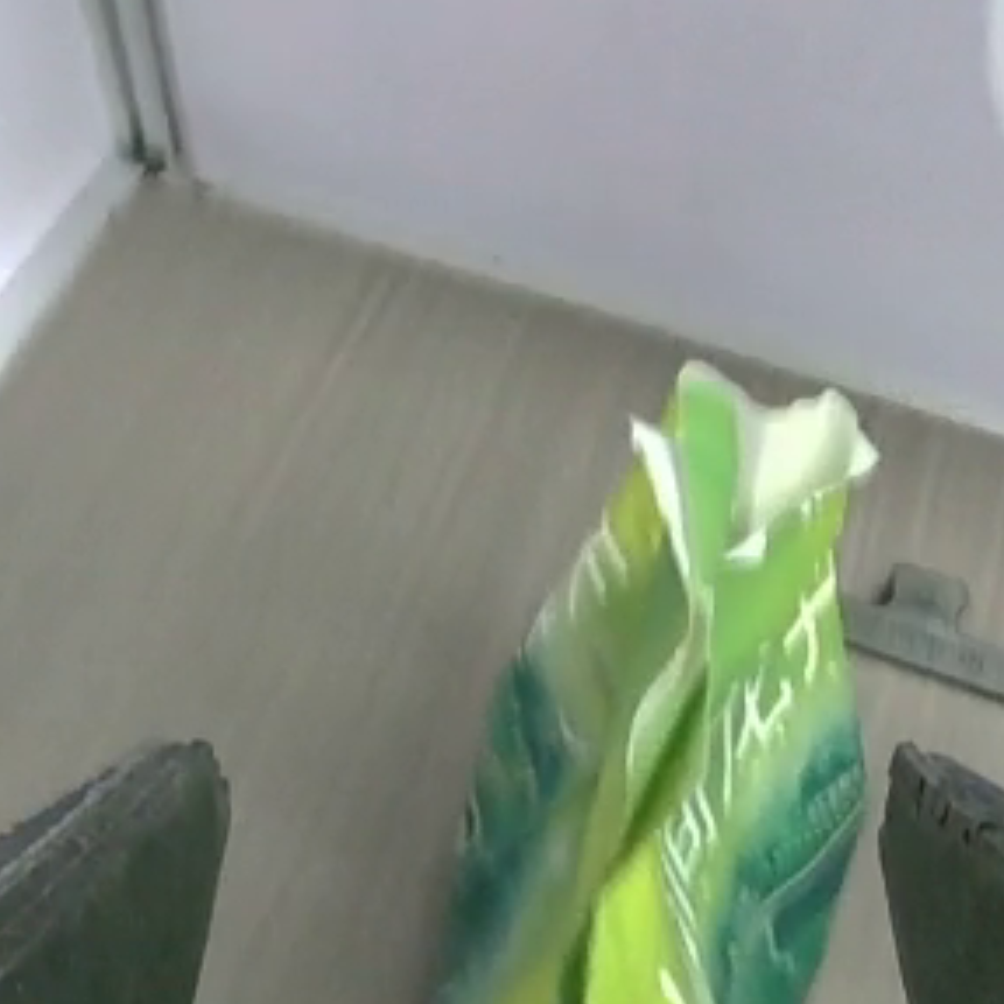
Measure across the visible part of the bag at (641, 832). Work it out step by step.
Physical size: about 12.5 cm
Edges: (473, 795), (842, 877)
Size in the image = sqrt((842 - 473)^2 + (877 - 795)^2) = 378 px
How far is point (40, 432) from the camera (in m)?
0.64
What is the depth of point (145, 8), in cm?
69.4
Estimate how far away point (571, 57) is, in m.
0.65
